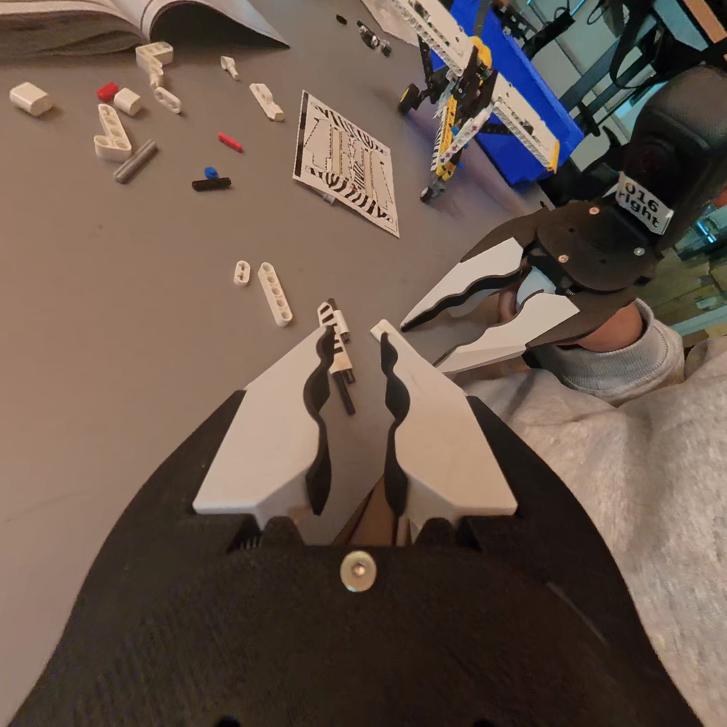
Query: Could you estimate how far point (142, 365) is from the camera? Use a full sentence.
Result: Point (142, 365) lies at roughly 13.3 centimetres from the camera.
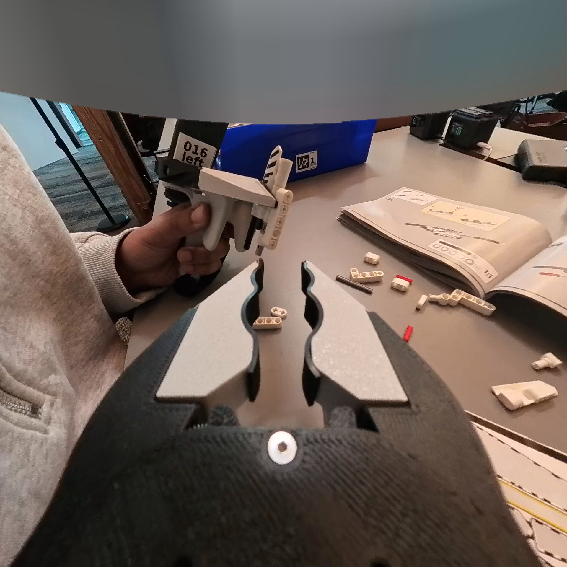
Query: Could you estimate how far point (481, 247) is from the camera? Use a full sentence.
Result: Point (481, 247) lies at roughly 23.2 centimetres from the camera.
